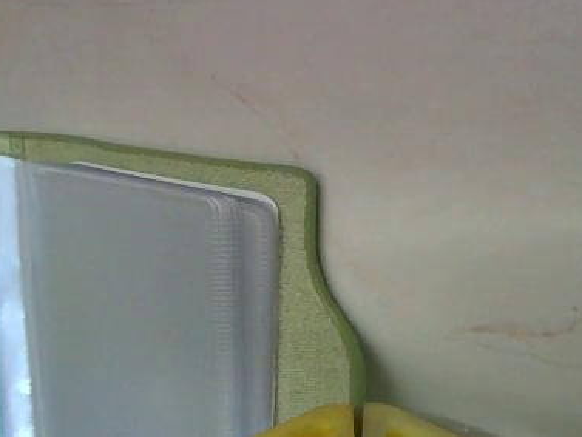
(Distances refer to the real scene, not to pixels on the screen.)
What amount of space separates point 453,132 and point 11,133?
124 millimetres

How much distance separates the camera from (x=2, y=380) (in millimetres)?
169

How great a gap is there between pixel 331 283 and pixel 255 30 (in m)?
0.050

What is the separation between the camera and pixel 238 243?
4.84 inches

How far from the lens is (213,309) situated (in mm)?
130

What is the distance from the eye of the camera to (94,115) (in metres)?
0.149

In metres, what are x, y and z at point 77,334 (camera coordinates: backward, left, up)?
(-0.157, 0.053, -0.029)

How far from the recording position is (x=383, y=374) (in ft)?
0.367

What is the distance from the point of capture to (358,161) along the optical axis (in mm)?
107

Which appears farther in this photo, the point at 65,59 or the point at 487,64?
the point at 65,59

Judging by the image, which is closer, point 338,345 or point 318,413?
point 318,413

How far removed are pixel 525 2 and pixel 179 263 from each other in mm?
86

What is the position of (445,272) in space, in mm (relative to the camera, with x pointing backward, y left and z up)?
(-101, -26, -9)

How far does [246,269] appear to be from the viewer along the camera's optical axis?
123 mm

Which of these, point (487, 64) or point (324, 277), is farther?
point (324, 277)

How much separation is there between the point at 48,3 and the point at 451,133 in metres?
0.109

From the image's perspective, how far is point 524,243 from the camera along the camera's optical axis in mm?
92
